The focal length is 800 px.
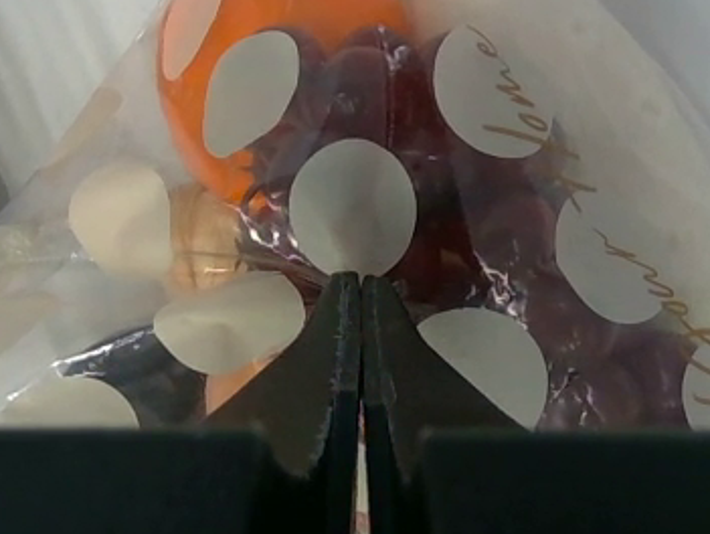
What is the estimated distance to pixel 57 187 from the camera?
186 millimetres

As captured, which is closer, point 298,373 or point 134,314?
point 298,373

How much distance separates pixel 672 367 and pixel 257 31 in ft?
0.37

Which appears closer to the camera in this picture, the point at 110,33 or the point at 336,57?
the point at 336,57

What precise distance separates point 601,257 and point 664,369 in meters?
0.03

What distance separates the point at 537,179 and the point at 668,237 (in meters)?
0.07

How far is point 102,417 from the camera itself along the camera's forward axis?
0.16m

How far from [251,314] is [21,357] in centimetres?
5.4

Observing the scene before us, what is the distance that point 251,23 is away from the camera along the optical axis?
0.552ft

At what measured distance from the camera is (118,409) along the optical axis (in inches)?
6.32

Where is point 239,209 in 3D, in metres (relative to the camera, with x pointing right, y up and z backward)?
(-0.023, 0.012, -0.158)

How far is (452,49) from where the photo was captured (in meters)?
0.16

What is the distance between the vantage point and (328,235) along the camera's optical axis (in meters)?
0.15

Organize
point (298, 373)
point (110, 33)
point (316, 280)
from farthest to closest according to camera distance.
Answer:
point (110, 33) → point (316, 280) → point (298, 373)

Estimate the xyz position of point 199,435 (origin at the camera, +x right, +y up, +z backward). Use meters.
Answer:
(-0.007, -0.007, -0.036)

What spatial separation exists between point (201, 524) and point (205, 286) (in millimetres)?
130

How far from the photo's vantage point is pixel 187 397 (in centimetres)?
15.9

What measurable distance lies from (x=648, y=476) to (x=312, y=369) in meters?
0.07

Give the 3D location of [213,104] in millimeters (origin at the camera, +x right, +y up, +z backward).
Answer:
(-30, 34, -165)

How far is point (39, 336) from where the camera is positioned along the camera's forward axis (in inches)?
6.70

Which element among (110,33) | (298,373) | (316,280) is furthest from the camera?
(110,33)

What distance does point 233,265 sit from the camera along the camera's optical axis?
0.16 meters
